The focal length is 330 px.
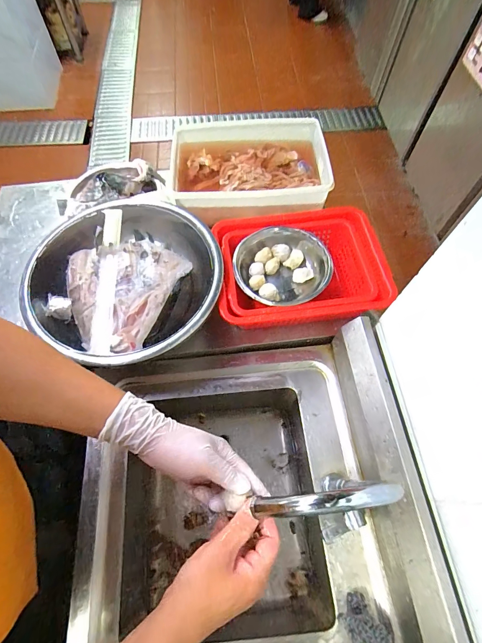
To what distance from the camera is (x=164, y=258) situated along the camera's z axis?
2.072 ft

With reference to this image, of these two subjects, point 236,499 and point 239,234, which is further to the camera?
point 239,234

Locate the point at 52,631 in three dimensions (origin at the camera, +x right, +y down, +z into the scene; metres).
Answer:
(-0.257, 0.421, 0.447)

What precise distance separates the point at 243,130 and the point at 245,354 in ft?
1.706

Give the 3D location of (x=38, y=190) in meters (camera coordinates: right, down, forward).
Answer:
(-0.509, -0.329, 0.830)

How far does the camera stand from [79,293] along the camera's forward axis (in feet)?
1.959

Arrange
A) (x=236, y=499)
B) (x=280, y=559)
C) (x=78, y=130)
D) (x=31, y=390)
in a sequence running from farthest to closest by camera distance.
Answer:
(x=78, y=130) → (x=280, y=559) → (x=236, y=499) → (x=31, y=390)

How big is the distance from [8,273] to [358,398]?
0.759 metres

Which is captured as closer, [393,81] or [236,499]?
[236,499]

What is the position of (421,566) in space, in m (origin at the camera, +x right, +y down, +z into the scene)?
(0.228, 0.310, 0.425)

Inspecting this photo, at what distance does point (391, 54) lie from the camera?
209.1 centimetres

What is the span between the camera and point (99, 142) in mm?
2223

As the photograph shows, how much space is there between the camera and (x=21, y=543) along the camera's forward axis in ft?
1.086

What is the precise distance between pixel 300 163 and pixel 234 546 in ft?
2.489

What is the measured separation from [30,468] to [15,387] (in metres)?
0.262

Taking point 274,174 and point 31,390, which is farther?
point 274,174

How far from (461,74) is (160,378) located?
1.904 metres

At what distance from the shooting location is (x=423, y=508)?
452mm

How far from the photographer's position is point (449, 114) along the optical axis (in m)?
1.672

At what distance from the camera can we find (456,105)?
1.636 m

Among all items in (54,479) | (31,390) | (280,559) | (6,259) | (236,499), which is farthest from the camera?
(6,259)

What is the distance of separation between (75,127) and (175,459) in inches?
97.28

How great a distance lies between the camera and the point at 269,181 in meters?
0.766
